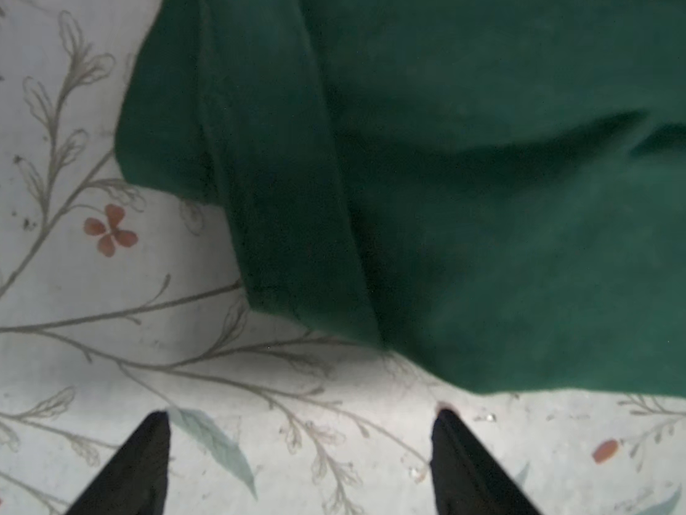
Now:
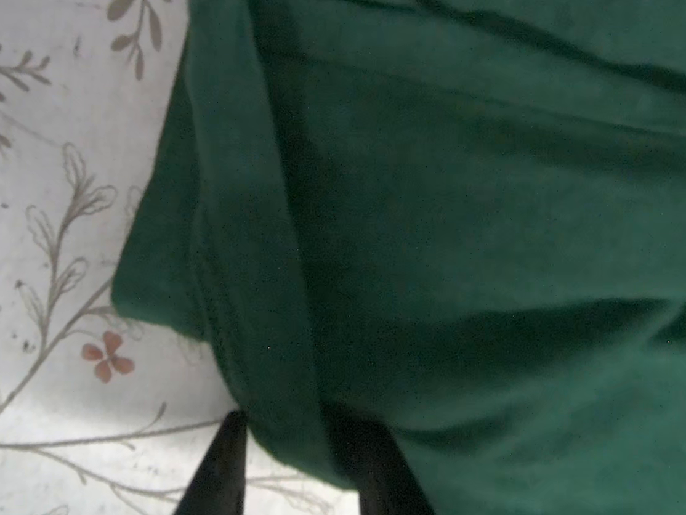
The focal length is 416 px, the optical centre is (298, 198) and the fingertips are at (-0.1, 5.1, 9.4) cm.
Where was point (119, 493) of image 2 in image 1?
[126, 369]
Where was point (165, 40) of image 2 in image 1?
out of view
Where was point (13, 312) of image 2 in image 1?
[12, 189]
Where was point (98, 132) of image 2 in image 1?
out of view
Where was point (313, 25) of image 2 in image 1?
out of view
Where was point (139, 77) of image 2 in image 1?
out of view
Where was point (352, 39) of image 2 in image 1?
out of view
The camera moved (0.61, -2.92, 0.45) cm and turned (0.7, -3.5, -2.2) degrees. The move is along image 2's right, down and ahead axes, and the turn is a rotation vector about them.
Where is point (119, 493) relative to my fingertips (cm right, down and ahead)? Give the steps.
In image 1: (126, 369)
Lens distortion: small
Corrected for the turn = (126, 369) rotated by (-0.7, 3.5, 2.2) degrees = (148, 365)
Shift in y = 365 - 493 = -128 px
Pixels from centre = 365 - 198 = 167 px
Depth = (focal length * move down - pixels from centre * move ahead) / shift = (416 * (-2.92) - 167 * 0.45) / (-128) = (-1214.72 - 75.15) / (-128) = -1289.87 / (-128) = 10.1 cm
Right of the camera ~ -4.4 cm
Down from the camera ~ 6.7 cm
Offset = (right, down, depth) - fingertips = (-4.4, 6.7, 10.1) - (-0.1, 5.1, 9.4) = (-4.3, 1.6, 0.7) cm
Would the fingertips close on that exact spot? maybe
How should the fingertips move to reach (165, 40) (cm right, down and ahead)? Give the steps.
In image 1: out of view, so can't triangulate
Depth by eye ~ 9.1 cm
Right of the camera ~ -2.9 cm
Down from the camera ~ -3.2 cm
Offset = (right, down, depth) - fingertips = (-2.9, -3.2, 9.1) - (-0.1, 5.1, 9.4) = (-2.8, -8.3, -0.3) cm
Would the fingertips close on that exact spot? no
